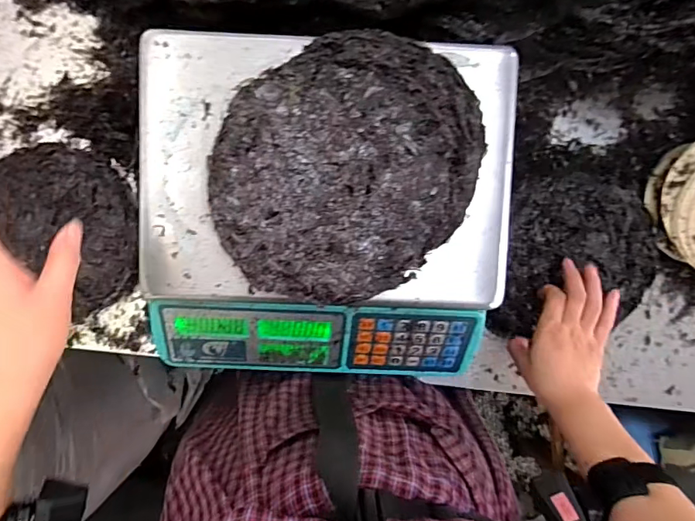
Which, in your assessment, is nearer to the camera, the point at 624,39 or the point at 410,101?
the point at 410,101

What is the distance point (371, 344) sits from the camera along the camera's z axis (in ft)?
1.575

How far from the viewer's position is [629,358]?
2.127ft

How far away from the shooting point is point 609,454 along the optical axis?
441 mm

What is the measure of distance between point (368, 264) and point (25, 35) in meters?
0.506

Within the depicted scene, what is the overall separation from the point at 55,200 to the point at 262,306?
0.290 m

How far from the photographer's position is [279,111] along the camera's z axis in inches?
15.34

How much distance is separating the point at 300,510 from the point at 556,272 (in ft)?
1.356

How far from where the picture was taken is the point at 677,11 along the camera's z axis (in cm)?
45.2

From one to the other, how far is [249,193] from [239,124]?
57 mm

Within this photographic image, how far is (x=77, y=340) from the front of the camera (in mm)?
556

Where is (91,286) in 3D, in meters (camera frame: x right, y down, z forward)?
(-0.298, 0.030, 0.521)

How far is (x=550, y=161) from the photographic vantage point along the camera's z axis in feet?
1.972

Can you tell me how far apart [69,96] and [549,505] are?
0.673 metres

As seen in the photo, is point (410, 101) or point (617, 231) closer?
point (410, 101)

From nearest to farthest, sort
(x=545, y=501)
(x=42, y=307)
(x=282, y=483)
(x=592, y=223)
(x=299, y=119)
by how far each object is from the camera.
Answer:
(x=42, y=307) → (x=282, y=483) → (x=299, y=119) → (x=545, y=501) → (x=592, y=223)

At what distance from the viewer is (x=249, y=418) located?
44.0 cm

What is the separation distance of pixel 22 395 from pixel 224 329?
208 mm

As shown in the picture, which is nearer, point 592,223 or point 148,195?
point 148,195

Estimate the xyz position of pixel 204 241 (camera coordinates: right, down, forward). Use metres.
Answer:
(-0.127, -0.016, 0.405)

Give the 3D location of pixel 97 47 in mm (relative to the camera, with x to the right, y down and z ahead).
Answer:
(-303, -255, 553)

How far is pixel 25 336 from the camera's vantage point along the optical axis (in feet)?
0.877

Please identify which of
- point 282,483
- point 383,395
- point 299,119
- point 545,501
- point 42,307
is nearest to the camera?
point 42,307
